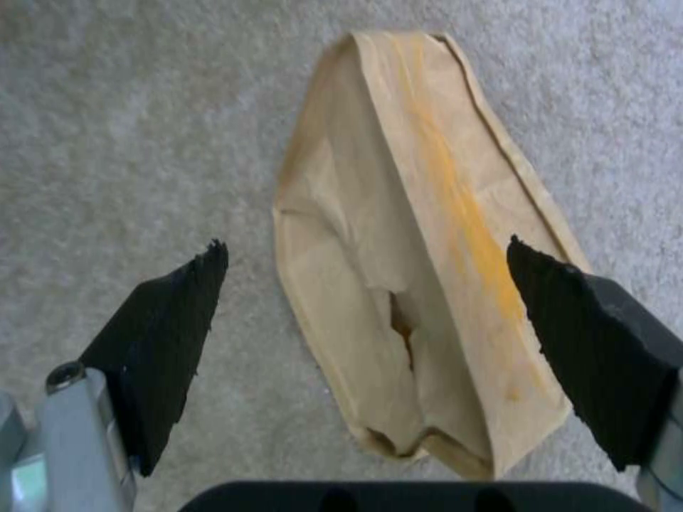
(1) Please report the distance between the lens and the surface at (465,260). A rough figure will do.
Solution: roughly 0.12 meters
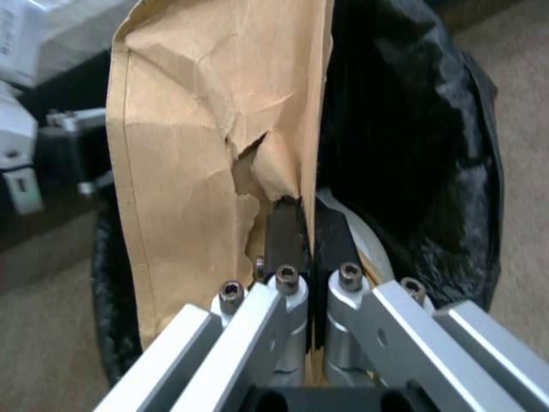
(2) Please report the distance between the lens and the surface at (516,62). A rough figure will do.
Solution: roughly 0.62 meters
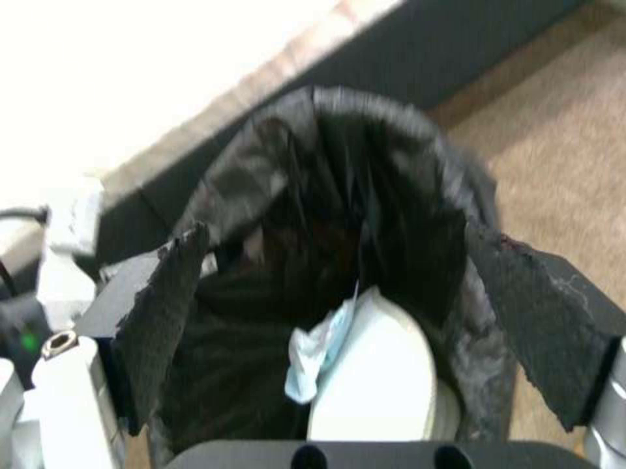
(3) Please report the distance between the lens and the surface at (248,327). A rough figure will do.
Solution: roughly 0.31 meters
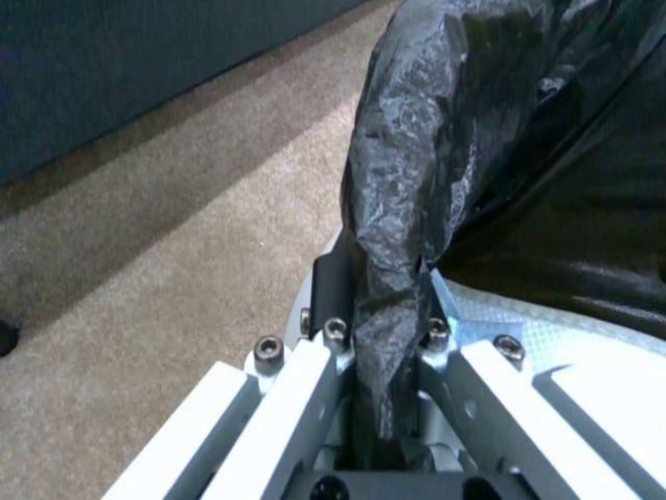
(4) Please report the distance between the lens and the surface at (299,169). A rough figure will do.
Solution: roughly 0.58 meters
